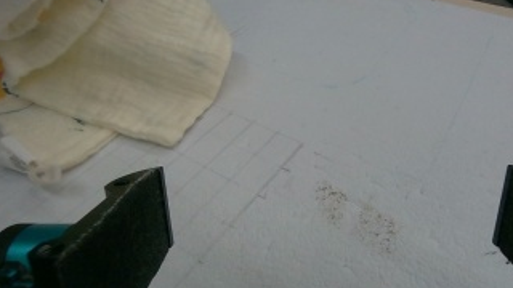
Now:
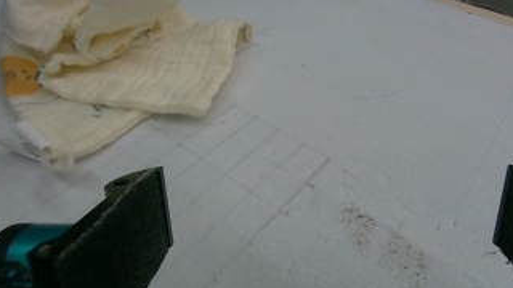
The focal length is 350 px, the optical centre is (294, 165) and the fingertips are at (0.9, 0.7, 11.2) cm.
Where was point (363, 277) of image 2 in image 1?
[337, 247]
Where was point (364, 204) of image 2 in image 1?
[336, 181]
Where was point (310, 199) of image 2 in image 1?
[285, 181]
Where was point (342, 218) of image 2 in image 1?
[316, 196]
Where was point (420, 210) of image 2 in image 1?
[389, 183]
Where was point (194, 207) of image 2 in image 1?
[178, 198]
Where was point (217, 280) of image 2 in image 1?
[202, 261]
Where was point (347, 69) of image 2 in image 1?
[317, 61]
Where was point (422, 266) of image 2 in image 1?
[392, 232]
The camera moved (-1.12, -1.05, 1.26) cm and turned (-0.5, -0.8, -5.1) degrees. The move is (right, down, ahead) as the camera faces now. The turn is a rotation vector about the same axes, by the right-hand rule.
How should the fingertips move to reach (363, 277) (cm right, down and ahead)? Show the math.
Match in image 1: (337, 247)
Lens distortion: small
Without the rotation = (337, 247) rotated by (0.5, 0.8, 5.1) degrees = (335, 248)
Disparity in y = 248 - 277 = -29 px
Pixels from centre = 248 - 165 = 83 px
Depth = (focal length * move down - pixels from centre * move ahead) / disparity = (350 * (-1.05) - 83 * 1.26) / (-29) = (-367.5 - 104.58) / (-29) = -472.08 / (-29) = 16.3 cm
Right of the camera = (x - centre x) * depth / focal length = (363 - 294) * 16.3 / 350 = 3.2 cm
Down from the camera = (y - centre y) * depth / focal length = (277 - 165) * 16.3 / 350 = 5.2 cm
Offset = (right, down, depth) - fingertips = (3.2, 5.2, 16.3) - (0.9, 0.7, 11.2) = (2.3, 4.5, 5.1) cm
Between the fingers? no
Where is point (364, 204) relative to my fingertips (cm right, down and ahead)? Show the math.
Match in image 1: (336, 181)
Lens distortion: small
Without the rotation = (336, 181) rotated by (0.5, 0.8, 5.1) degrees = (339, 182)
Disparity in x = 339 - 364 = -25 px
Pixels from centre = 339 - 294 = 45 px
Depth = (focal length * move right - pixels from centre * move ahead) / disparity = (350 * (-1.12) - 45 * 1.26) / (-25) = (-392 - 56.7) / (-25) = -448.7 / (-25) = 17.9 cm
Right of the camera = (x - centre x) * depth / focal length = (364 - 294) * 17.9 / 350 = 3.6 cm
Down from the camera = (y - centre y) * depth / focal length = (204 - 165) * 17.9 / 350 = 2.0 cm
Offset = (right, down, depth) - fingertips = (3.6, 2.0, 17.9) - (0.9, 0.7, 11.2) = (2.7, 1.3, 6.7) cm
Between the fingers? no
